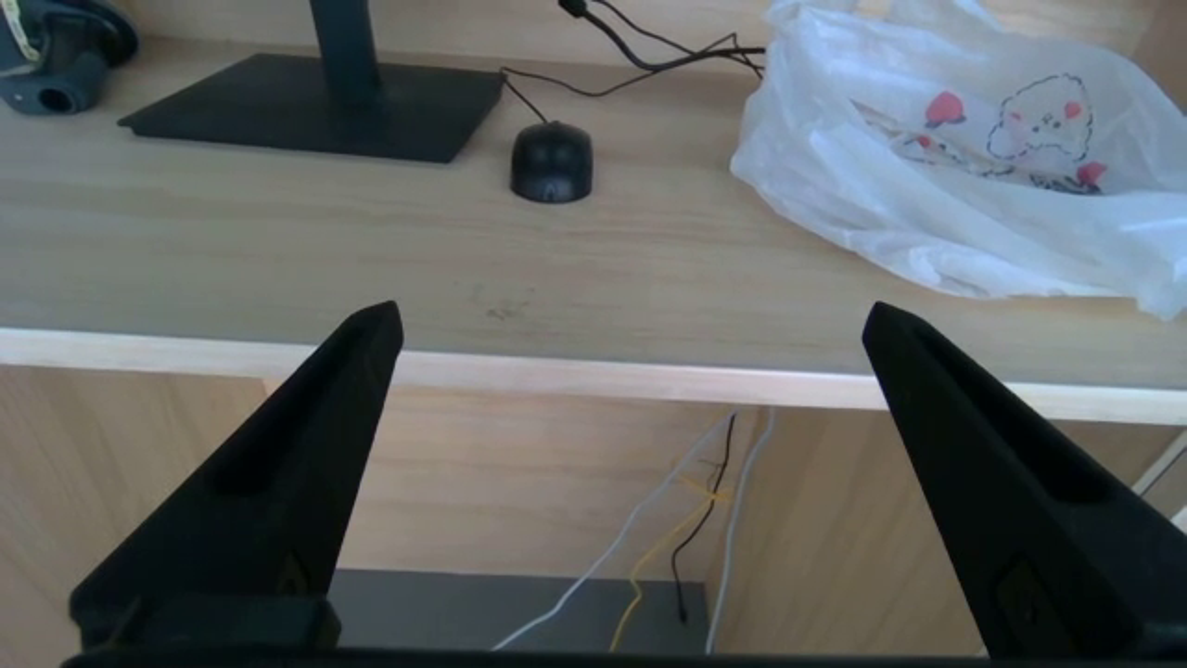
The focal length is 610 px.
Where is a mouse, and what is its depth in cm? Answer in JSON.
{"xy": [553, 145], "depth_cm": 34.5}
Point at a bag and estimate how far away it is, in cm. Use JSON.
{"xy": [961, 145], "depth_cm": 43.8}
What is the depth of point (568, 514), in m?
0.969
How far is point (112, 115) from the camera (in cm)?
39.9
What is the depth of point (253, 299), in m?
0.255
